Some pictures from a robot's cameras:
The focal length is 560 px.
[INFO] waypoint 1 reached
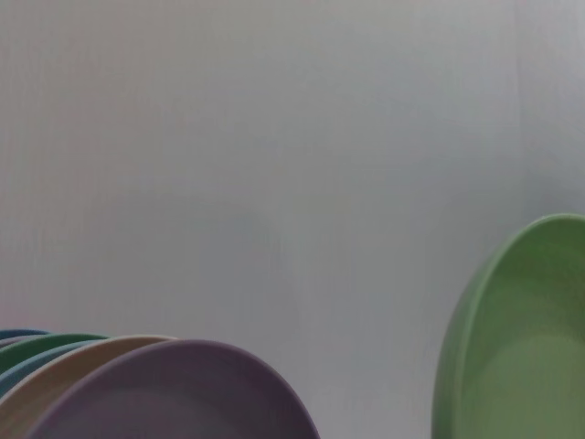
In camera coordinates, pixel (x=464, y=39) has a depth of 660 millimetres.
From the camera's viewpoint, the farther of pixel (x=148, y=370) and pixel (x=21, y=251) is pixel (x=21, y=251).
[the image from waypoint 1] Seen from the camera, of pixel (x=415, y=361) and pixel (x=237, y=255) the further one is pixel (x=415, y=361).
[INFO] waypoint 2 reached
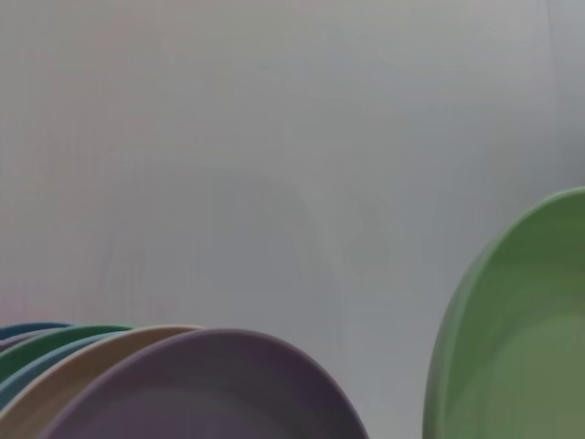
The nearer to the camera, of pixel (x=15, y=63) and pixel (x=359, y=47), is pixel (x=15, y=63).
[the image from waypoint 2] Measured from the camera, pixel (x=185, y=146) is 409 millimetres away.
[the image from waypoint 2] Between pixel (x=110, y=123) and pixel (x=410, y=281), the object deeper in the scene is pixel (x=410, y=281).
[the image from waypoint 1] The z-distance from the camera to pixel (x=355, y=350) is 522 millimetres.
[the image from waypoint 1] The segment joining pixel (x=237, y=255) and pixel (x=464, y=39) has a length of 400 millimetres.
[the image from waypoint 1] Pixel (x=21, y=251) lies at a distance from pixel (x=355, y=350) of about 299 millimetres.
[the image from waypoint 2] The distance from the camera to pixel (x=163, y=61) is 408 millimetres.
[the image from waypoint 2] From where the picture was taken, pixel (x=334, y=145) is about 475 millimetres away.
